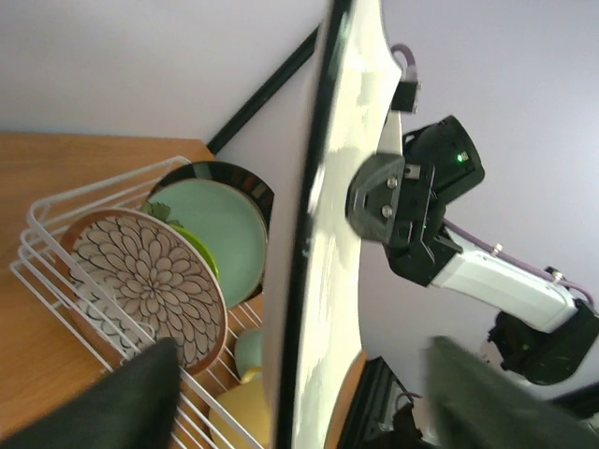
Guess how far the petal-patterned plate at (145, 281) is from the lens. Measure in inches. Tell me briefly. Its depth is about 16.0 inches.
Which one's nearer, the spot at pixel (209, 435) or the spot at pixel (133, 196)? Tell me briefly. The spot at pixel (209, 435).
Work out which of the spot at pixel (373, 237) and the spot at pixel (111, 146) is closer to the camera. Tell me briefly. That would be the spot at pixel (373, 237).
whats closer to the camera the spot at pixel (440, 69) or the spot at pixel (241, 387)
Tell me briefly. The closer one is the spot at pixel (241, 387).
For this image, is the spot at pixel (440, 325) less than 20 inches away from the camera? Nope.
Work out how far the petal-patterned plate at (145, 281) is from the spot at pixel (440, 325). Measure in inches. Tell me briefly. Estimated: 29.2 inches.
